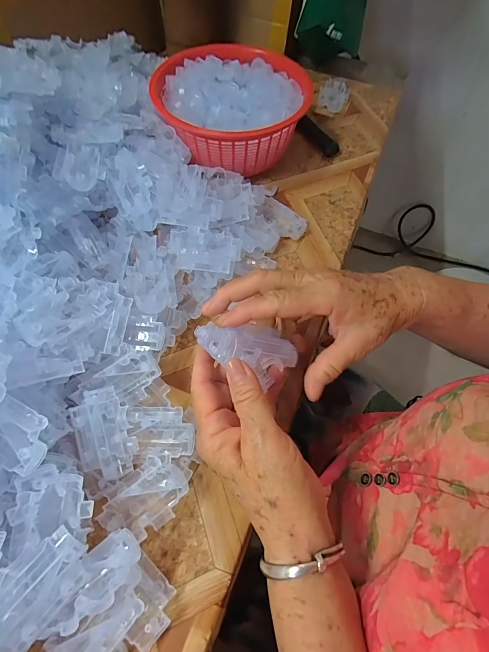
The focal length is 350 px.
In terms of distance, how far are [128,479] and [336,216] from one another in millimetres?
367

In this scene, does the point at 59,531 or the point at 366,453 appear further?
the point at 366,453

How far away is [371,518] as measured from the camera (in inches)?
11.00

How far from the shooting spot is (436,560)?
0.685ft

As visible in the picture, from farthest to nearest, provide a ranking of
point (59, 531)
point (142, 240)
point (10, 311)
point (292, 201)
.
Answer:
point (292, 201), point (142, 240), point (10, 311), point (59, 531)

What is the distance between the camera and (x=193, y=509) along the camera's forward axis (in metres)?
0.272

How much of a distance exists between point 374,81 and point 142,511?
0.752 metres

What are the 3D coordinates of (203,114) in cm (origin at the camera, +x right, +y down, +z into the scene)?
(-5.2, -25.6, 44.9)

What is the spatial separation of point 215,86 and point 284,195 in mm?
161

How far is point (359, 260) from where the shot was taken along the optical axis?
1390 mm

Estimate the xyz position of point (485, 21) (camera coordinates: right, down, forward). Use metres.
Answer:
(0.534, -0.671, 0.829)

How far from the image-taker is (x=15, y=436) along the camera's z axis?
0.232 meters

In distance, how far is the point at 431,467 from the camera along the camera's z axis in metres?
0.265

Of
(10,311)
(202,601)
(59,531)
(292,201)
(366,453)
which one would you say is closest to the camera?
(59,531)

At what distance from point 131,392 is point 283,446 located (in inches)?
5.63

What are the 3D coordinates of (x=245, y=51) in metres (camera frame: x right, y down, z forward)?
(0.000, -0.364, 0.496)

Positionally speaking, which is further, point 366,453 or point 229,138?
point 229,138

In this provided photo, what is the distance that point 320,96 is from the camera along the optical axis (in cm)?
58.8

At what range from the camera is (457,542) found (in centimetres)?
21.1

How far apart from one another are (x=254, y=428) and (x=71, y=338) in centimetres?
16.4

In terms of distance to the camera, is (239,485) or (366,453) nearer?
(239,485)

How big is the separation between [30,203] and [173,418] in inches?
8.95

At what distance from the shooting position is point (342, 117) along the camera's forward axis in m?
0.559
